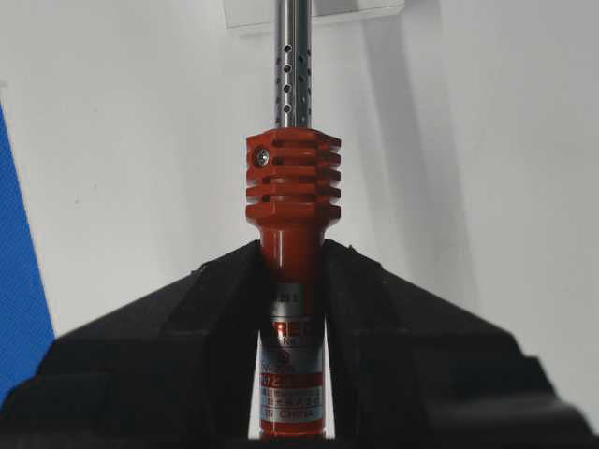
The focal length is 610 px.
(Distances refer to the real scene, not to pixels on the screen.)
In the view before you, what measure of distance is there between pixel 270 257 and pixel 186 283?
4.0 centimetres

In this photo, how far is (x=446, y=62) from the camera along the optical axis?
8.03 inches

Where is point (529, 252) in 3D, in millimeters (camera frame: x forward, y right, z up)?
(214, 82, -7)

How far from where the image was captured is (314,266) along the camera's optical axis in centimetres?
14.7

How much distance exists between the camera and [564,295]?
21.7 centimetres

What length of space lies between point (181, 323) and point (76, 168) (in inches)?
5.86

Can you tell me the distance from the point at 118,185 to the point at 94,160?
0.01 metres

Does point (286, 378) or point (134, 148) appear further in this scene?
point (134, 148)

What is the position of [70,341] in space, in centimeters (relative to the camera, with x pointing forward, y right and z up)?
(8.1, -3.0, -1.4)

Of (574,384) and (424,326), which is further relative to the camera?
(574,384)

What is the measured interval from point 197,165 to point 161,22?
0.162 ft

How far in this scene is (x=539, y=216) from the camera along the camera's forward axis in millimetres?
212

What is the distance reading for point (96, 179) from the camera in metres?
0.22

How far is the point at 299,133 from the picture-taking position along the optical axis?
14.6 cm

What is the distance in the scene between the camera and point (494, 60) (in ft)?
0.67

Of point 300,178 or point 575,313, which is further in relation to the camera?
point 575,313

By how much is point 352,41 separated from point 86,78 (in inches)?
3.66

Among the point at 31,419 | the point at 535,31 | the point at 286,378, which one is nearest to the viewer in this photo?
the point at 31,419

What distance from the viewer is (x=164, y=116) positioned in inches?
8.41

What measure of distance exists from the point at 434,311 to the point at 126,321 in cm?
4.7

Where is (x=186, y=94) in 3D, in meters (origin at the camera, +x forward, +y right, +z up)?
(0.212, -0.038, 0.048)

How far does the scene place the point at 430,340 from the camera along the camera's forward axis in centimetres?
8.1

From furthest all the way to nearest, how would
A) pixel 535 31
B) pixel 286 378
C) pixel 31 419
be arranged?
pixel 535 31
pixel 286 378
pixel 31 419
